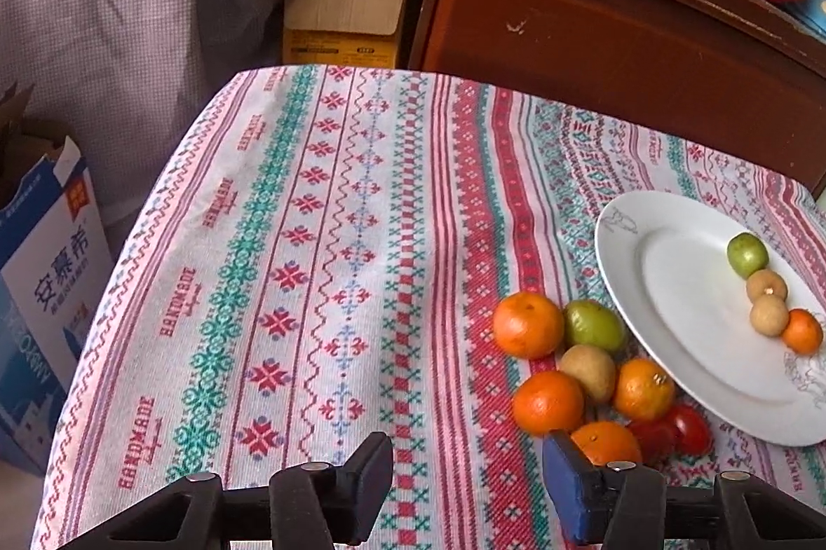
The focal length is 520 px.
(1) how wide would u say the orange at (529,325) is
Solution: 1.3 inches
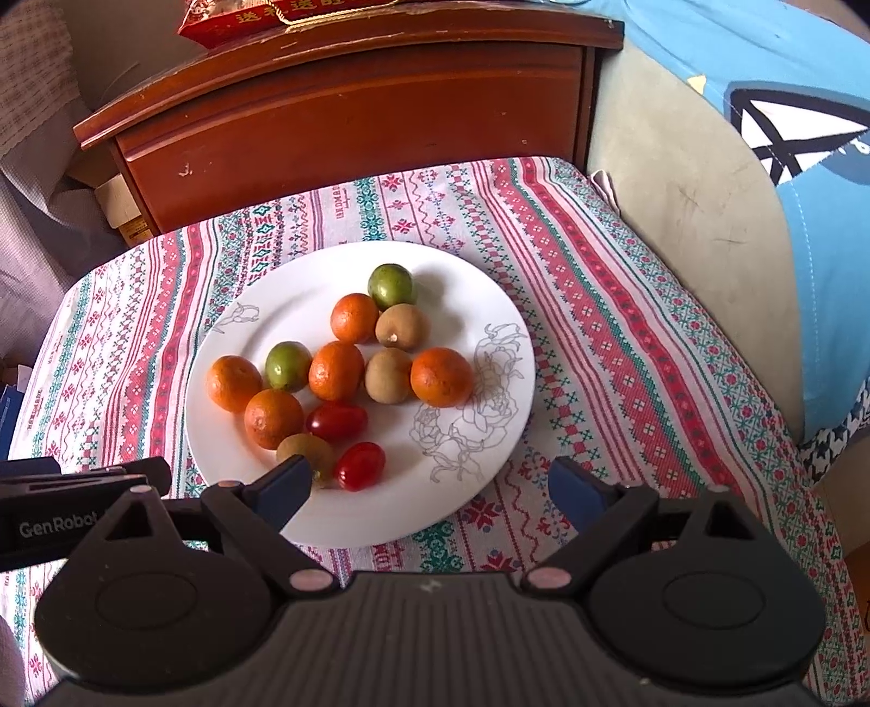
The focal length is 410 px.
(2) how wide would u say the green fruit at (391,285) is
Solution: 1.1 inches
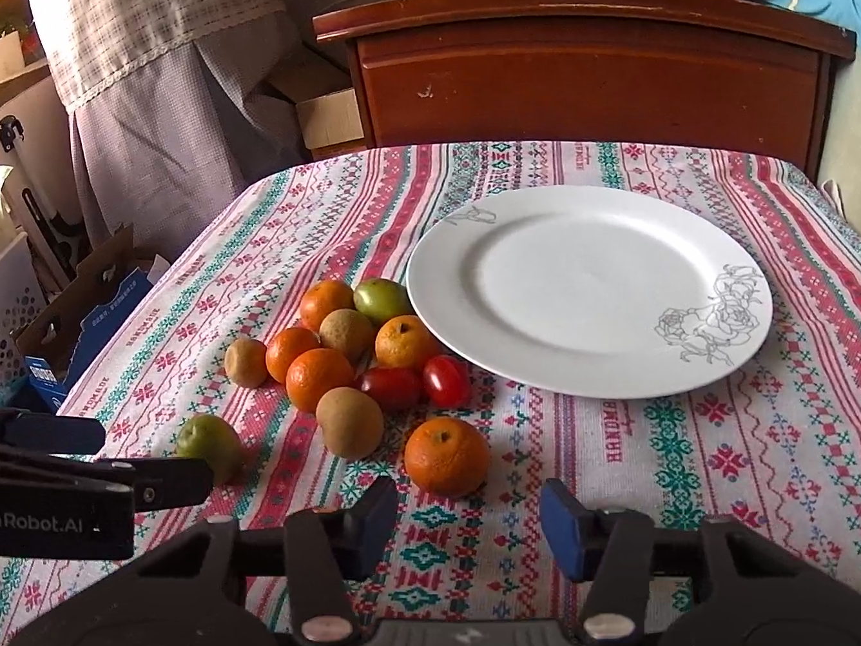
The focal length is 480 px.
(3) how wide would u say the small orange at (446,458) is
Solution: 1.2 inches
